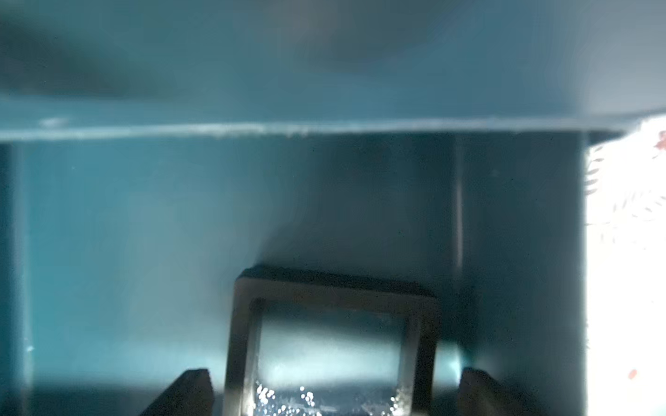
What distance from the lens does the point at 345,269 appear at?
0.406ft

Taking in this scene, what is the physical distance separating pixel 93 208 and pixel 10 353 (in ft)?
0.195

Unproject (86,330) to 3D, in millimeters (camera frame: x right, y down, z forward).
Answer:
(-99, 46, 124)

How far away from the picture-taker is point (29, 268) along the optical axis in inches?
4.85

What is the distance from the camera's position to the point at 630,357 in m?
0.199

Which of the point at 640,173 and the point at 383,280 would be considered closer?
the point at 383,280

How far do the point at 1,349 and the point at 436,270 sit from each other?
16.8cm

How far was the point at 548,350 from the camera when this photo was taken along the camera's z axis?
73mm

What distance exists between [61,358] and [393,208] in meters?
0.143

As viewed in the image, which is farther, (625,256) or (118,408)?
(625,256)

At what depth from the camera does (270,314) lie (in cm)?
12.3

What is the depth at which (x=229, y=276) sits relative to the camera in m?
0.125

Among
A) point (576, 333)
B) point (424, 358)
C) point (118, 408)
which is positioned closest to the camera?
point (576, 333)

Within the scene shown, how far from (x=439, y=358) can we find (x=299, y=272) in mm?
62

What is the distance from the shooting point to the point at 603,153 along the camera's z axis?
0.207 meters

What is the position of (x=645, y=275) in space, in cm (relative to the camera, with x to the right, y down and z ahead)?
(20.4, 4.1, 20.2)

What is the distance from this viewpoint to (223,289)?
0.125m

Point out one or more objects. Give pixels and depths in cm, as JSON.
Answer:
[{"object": "black brooch box", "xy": [328, 364], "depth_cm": 12.3}, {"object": "drawer", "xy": [133, 253], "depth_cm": 12.5}]
